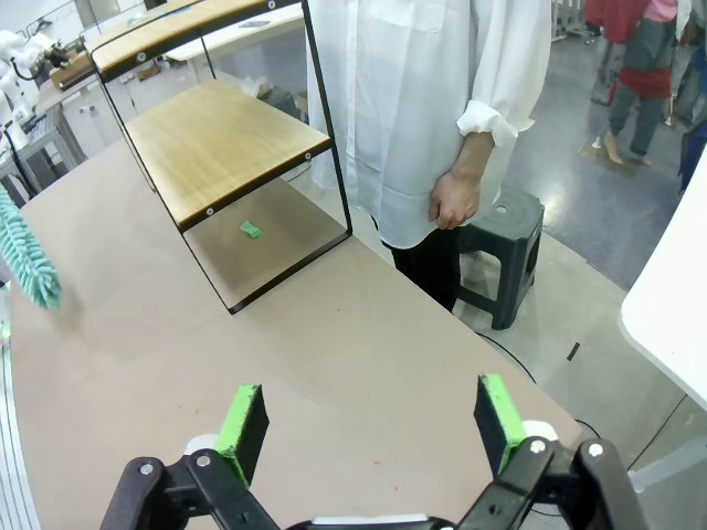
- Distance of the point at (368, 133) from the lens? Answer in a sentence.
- The point at (368, 133) lies at roughly 676 millimetres from the camera.
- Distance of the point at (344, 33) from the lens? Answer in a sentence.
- The point at (344, 33) lies at roughly 585 millimetres from the camera.
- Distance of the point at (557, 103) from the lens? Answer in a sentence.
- The point at (557, 103) lies at roughly 2301 millimetres from the camera.
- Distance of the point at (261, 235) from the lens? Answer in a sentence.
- The point at (261, 235) lies at roughly 600 millimetres from the camera.
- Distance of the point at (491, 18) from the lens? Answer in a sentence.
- The point at (491, 18) lies at roughly 442 millimetres from the camera.
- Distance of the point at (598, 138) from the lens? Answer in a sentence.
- The point at (598, 138) lies at roughly 1995 millimetres from the camera.
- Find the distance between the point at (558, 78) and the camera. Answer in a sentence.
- In this image, the depth of the point at (558, 78) is roughly 2567 millimetres.
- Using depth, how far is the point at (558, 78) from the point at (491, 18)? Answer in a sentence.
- The actual distance between the point at (558, 78) and the point at (491, 18) is close to 2812 millimetres.
